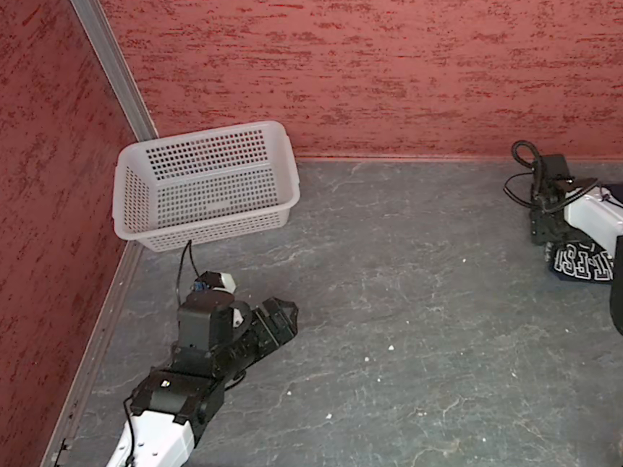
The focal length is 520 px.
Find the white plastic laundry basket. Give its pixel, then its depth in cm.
(176, 191), 116.8 cm
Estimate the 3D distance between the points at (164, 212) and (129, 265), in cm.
13.0
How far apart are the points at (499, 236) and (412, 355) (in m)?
0.334
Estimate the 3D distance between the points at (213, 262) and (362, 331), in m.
0.340
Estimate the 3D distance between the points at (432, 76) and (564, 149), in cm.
39.1
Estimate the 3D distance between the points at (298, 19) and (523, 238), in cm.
63.1
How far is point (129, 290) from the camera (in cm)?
103.7
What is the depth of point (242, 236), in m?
1.078
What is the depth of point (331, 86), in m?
1.110
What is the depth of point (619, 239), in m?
0.643
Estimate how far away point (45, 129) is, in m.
0.874
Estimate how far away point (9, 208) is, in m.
0.778
